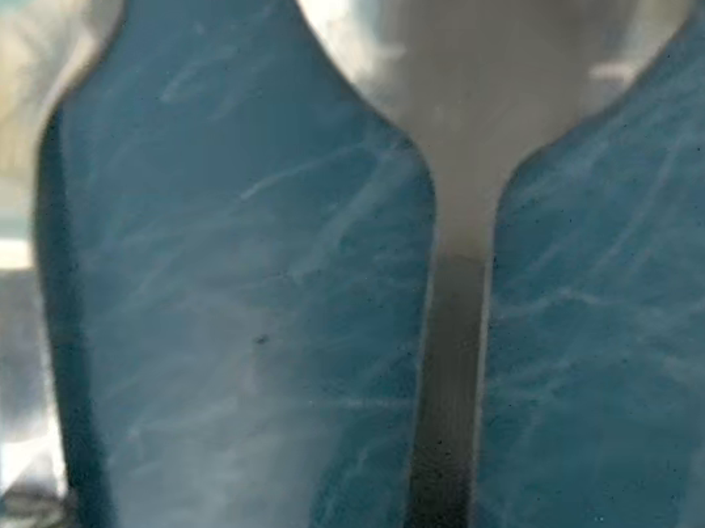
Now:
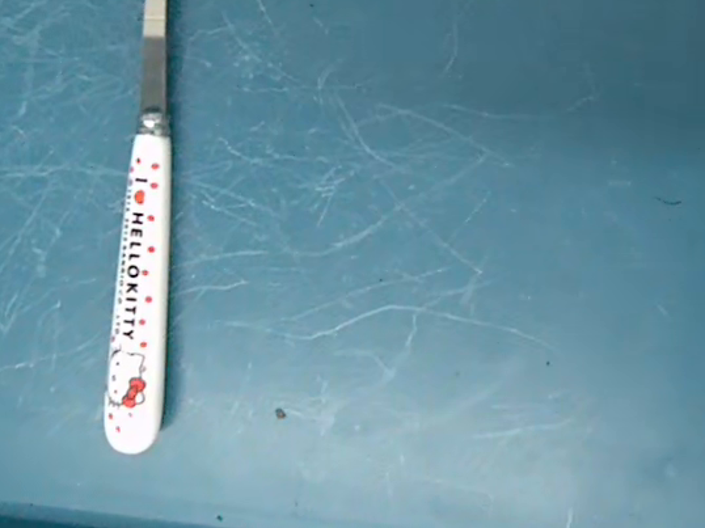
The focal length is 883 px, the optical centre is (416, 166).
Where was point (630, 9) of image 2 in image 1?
out of view
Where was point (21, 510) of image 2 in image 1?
out of view
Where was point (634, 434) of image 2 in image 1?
out of view
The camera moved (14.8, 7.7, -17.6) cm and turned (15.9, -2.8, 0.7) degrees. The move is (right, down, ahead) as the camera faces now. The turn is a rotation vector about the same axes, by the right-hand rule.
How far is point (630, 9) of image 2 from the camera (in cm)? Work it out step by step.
In image 1: out of view, so can't triangulate
Estimated depth ≈ 23.5 cm
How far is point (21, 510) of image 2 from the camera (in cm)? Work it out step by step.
In image 1: out of view, so can't triangulate
Estimated depth ≈ 25.9 cm
